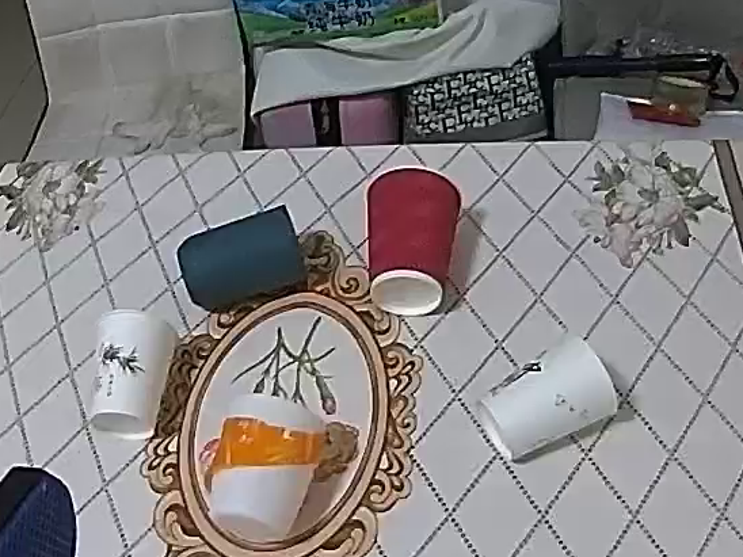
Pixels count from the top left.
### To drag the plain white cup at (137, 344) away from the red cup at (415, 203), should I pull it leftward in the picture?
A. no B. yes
B. yes

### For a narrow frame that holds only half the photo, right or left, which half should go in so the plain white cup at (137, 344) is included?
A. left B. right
A. left

